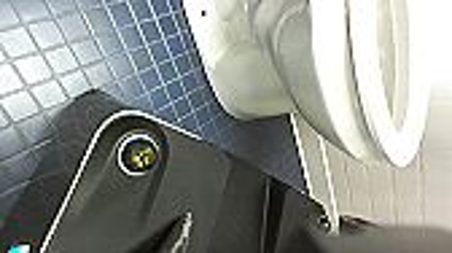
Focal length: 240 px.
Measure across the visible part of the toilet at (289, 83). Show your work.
Physical size ≈ 51.5 cm
Edge pixels: (211, 83), (426, 83)
Size in pixels = 426 - 211 = 215 px
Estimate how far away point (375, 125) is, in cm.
40.5
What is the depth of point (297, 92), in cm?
46.4
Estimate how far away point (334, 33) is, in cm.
36.7
